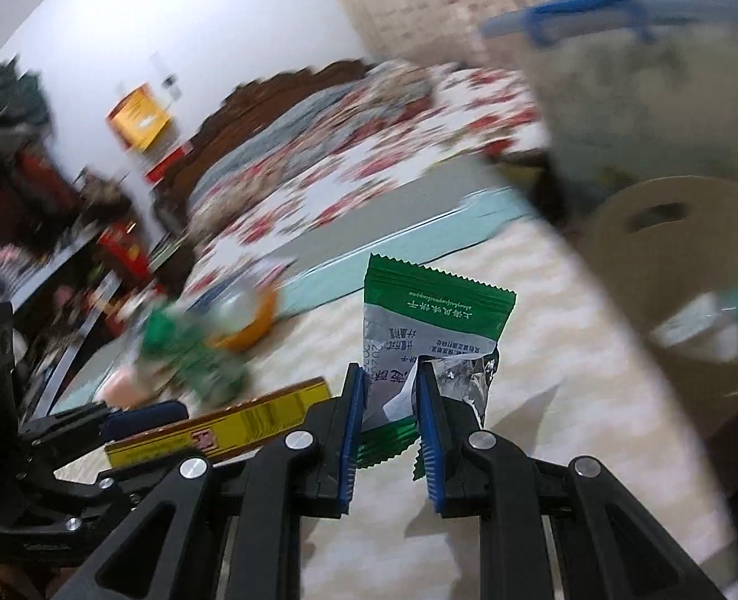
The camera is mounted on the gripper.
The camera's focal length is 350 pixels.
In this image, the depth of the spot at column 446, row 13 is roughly 113.0 cm.
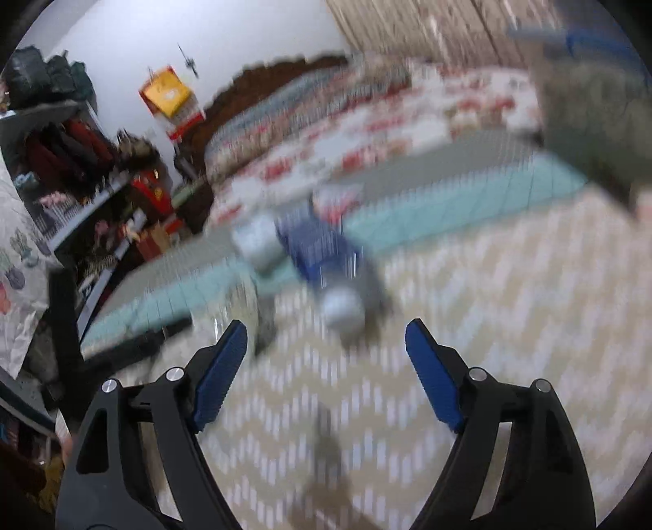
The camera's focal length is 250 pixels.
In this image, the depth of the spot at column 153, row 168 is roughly 173.1 cm.
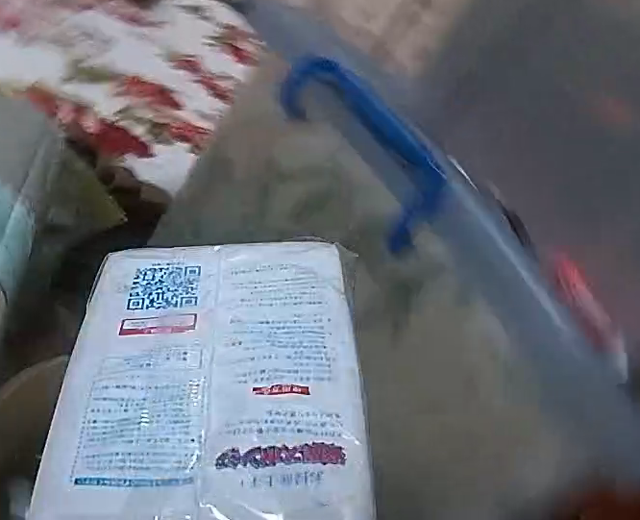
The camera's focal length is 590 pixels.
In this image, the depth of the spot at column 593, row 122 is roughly 37.6 cm.
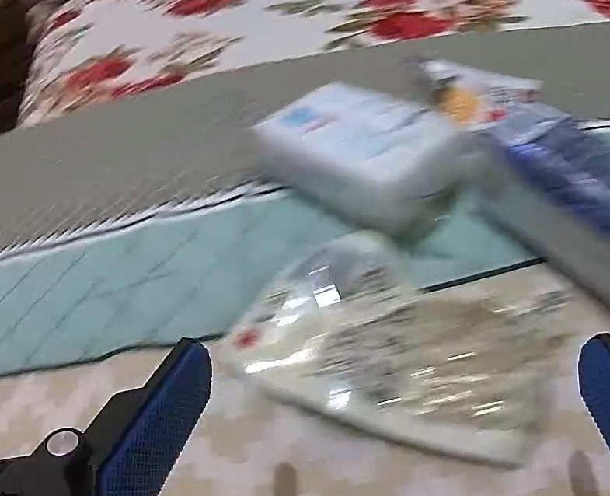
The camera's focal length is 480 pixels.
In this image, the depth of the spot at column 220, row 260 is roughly 22.5 cm.
